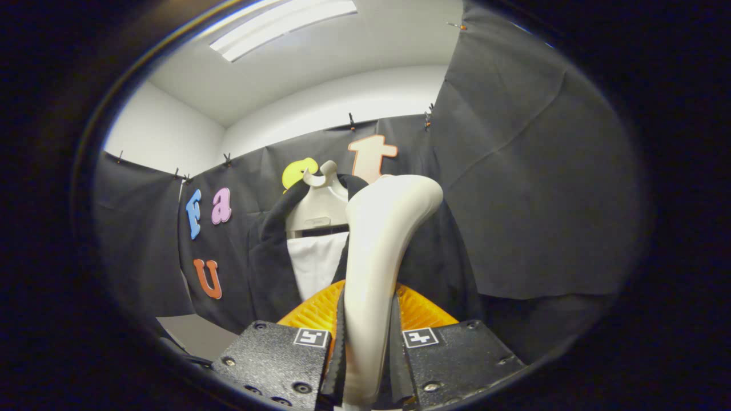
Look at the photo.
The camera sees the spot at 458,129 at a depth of 38.9 centimeters.
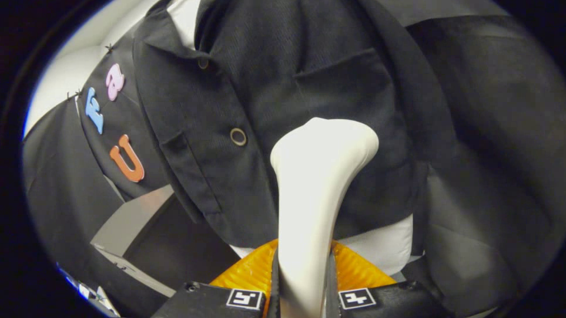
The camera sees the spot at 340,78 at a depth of 15.1 centimeters.
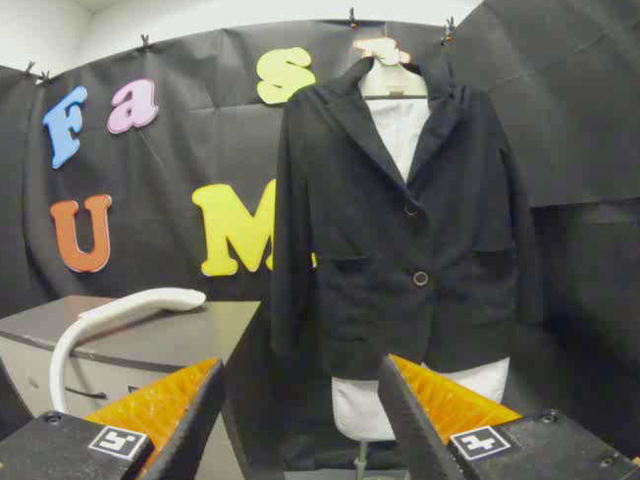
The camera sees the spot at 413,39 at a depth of 83.1 centimeters.
